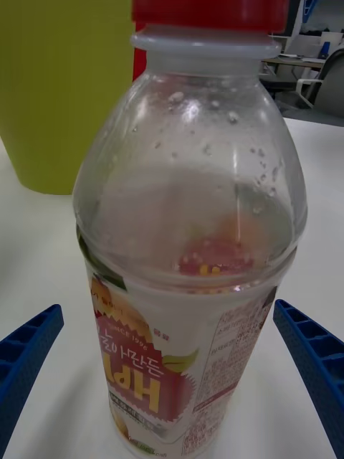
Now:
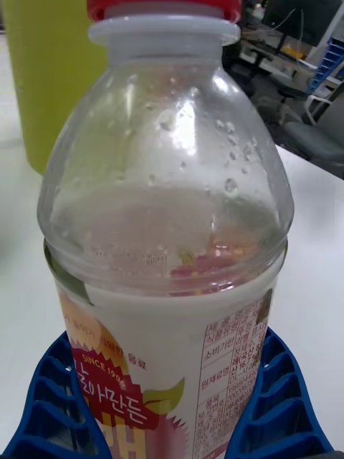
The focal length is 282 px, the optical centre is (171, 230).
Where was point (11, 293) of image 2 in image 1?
[12, 312]
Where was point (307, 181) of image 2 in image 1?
[326, 139]
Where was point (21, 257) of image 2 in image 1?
[20, 270]
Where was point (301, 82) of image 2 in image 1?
[286, 74]
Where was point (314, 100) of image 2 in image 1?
[303, 85]
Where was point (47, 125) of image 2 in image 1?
[25, 125]
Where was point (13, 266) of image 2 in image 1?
[12, 282]
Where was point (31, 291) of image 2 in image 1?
[36, 304]
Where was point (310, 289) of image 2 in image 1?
out of view
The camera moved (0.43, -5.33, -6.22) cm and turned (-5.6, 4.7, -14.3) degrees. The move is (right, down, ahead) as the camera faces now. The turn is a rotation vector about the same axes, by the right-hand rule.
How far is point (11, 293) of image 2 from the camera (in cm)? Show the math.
In image 1: (12, 312)
Lens distortion: small
With the camera's turn undone = (12, 312) rotated by (5.6, -4.7, 14.3) degrees = (-30, 241)
Parallax in y = 241 − 293 = -52 px
Pixels from centre = 241 − 230 = 11 px
Depth = (focal length × move down − pixels from centre × move ahead) / parallax = (282 × (-5.33) − 11 × (-6.22)) / (-52) = (-1503.06 − (-68.42)) / (-52) = -1434.64 / (-52) = 27.6 cm
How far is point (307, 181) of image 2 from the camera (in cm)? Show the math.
In image 1: (326, 139)
Lens distortion: small
With the camera's turn undone = (326, 139) rotated by (5.6, -4.7, 14.3) degrees = (322, 151)
Parallax in y = 151 − 181 = -30 px
Pixels from centre = 151 − 230 = -79 px
Depth = (focal length × move down − pixels from centre × move ahead) / parallax = (282 × (-5.33) − (-79) × (-6.22)) / (-30) = (-1503.06 − 491.38) / (-30) = -1994.44 / (-30) = 66.5 cm
